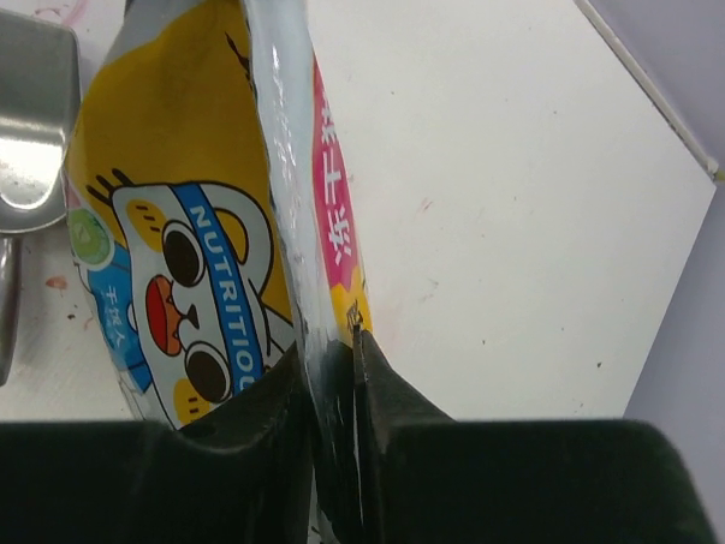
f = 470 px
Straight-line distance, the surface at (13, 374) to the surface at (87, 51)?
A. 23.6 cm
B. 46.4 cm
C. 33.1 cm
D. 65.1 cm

A.

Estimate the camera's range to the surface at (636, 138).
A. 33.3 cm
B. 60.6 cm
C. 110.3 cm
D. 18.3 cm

B.

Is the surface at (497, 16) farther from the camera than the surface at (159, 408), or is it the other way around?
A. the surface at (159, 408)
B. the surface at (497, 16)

B.

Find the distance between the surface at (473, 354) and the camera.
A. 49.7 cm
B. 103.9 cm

A.

